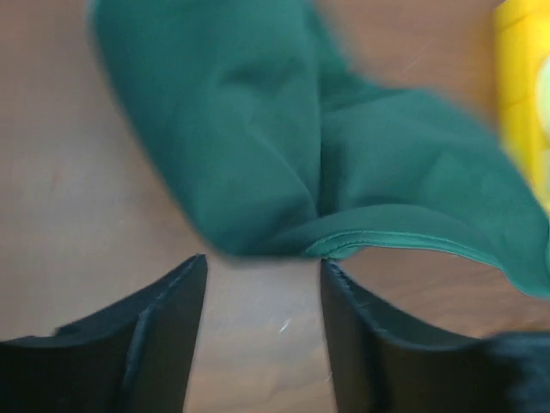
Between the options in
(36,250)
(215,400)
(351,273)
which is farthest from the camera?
(351,273)

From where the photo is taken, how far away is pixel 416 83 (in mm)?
445

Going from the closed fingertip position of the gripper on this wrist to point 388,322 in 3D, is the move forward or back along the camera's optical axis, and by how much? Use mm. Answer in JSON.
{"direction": "back", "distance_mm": 68}

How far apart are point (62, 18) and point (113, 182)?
0.16 meters

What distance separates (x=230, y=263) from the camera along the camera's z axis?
14.21 inches

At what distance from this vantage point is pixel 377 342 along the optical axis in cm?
6.6

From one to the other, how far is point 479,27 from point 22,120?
585 mm

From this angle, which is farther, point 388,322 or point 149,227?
point 149,227

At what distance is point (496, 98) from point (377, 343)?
0.56 m

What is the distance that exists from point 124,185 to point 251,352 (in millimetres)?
221

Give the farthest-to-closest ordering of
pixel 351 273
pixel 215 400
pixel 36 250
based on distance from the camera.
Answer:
pixel 351 273 → pixel 215 400 → pixel 36 250

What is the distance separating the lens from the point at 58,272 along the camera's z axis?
1.011 feet

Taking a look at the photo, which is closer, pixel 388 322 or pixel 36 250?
pixel 388 322

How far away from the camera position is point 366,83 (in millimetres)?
392

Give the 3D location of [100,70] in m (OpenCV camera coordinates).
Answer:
(-0.175, -0.135, 0.322)

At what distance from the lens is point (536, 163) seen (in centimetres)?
44.9

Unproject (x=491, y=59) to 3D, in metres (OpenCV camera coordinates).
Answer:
(0.312, -0.221, 0.491)

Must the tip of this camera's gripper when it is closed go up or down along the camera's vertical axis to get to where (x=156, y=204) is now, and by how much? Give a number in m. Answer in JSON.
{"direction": "up", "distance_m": 0.029}

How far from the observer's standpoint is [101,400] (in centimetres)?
6.1

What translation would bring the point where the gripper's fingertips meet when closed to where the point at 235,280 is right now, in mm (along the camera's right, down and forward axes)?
(-41, 52, 214)

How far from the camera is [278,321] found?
37.7cm

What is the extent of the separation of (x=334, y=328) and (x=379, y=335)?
0.04 metres

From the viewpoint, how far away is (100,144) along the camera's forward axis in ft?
1.05

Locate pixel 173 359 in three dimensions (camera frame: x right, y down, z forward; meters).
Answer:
(-0.033, 0.046, 0.101)

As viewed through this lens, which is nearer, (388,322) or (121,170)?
(388,322)

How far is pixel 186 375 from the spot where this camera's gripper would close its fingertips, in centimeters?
5.2

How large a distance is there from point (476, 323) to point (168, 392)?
504 millimetres
